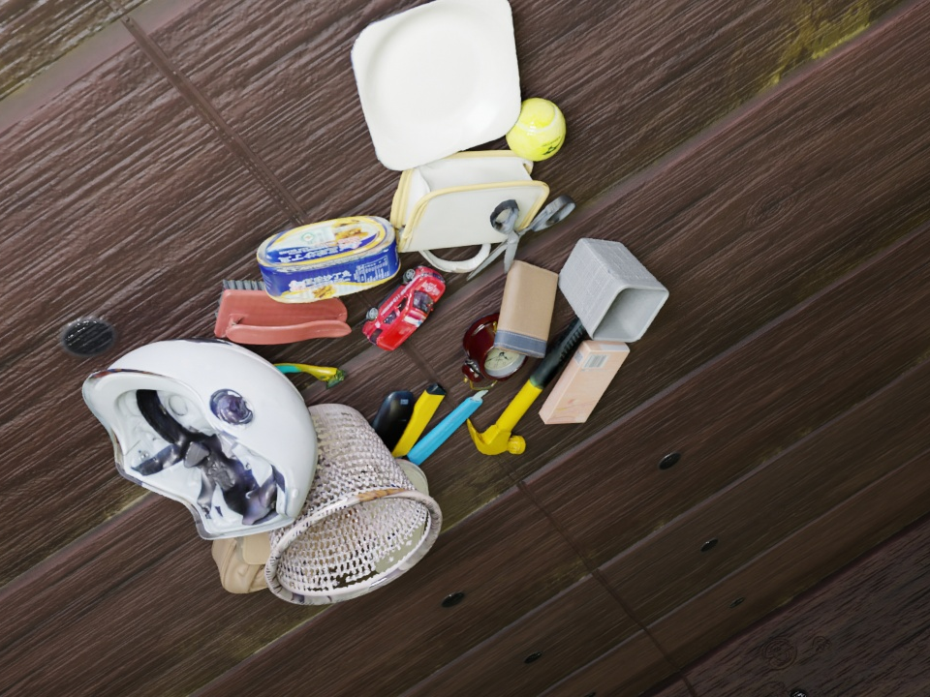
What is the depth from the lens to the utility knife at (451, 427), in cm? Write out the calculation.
Edge pixels: (410, 462), (487, 390)
Physical size parallel to the image plane ~ 15.4 cm
Size in pixels = sqrt((487 - 410)**2 + (462 - 390)**2) = 105 px
Focal length ~ 890 px
Depth = focal length * physical size / size in pixels = 890 * 15.4 / 105 = 130.5 cm
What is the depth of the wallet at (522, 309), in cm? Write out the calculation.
Edge pixels: (536, 266), (519, 354)
Physical size parallel to the image plane ~ 11.5 cm
Size in pixels = sqrt((536 - 519)**2 + (354 - 266)**2) = 90 px
Depth = focal length * physical size / size in pixels = 890 * 11.5 / 90 = 113.7 cm
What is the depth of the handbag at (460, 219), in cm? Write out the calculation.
Edge pixels: (392, 201), (546, 201)
Physical size parallel to the image plane ~ 17.5 cm
Size in pixels = 546 - 392 = 154 px
Depth = focal length * physical size / size in pixels = 890 * 17.5 / 154 = 101.1 cm
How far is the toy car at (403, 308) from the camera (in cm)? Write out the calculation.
Edge pixels: (438, 272), (370, 342)
Physical size parallel to the image plane ~ 11.9 cm
Size in pixels = sqrt((438 - 370)**2 + (342 - 272)**2) = 98 px
Depth = focal length * physical size / size in pixels = 890 * 11.9 / 98 = 108.1 cm
